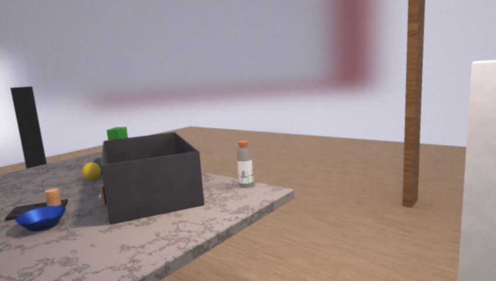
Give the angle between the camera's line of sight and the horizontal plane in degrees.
11
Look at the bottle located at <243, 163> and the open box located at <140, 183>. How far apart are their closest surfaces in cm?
14.2
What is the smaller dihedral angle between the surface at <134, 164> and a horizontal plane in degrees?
90
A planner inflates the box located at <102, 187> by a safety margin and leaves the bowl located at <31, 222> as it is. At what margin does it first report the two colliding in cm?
10.2
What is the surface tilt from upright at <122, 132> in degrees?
0
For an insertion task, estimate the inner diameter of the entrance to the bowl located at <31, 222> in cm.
11.3
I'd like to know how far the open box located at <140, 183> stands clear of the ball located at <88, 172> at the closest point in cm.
7.5
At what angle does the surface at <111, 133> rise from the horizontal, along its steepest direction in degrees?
90
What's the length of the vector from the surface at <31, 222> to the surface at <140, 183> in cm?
31.5
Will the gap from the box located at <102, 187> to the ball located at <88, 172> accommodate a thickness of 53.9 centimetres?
No.
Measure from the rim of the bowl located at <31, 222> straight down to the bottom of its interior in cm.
2.7
